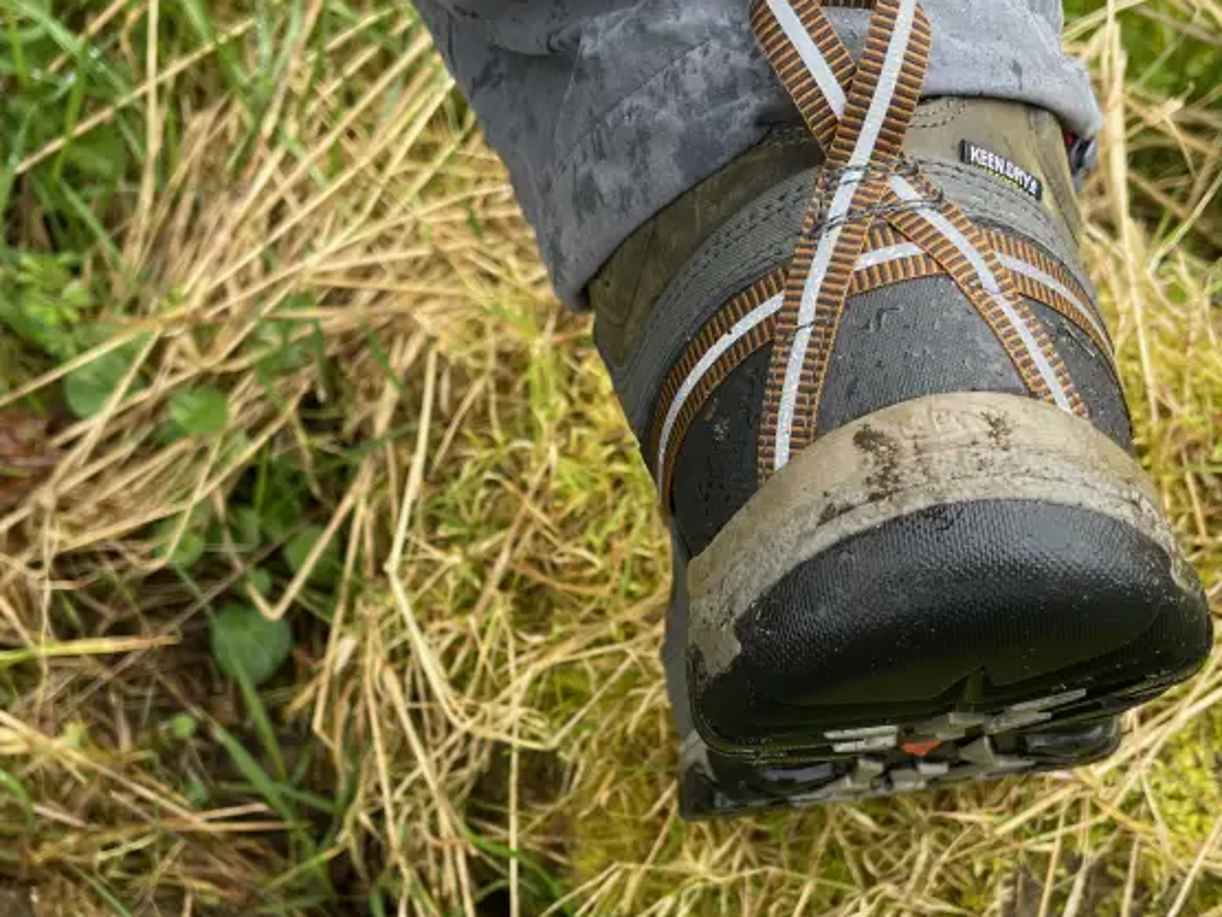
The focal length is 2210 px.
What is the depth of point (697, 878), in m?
0.507
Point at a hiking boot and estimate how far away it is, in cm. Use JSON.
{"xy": [889, 432], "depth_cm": 35.7}
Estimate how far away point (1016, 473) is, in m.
0.349
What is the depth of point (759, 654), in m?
0.359
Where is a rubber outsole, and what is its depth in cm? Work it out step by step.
Pixel: (928, 608)
Edge pixels: (682, 698), (1168, 522)
Span in pixels = √((1168 - 682)² + (698 - 522)²) = 517 px
Actual span ≈ 8.3 cm
Distance = focal length · actual span / span in pixels = 2210 · 8.3 / 517 = 35.5 cm
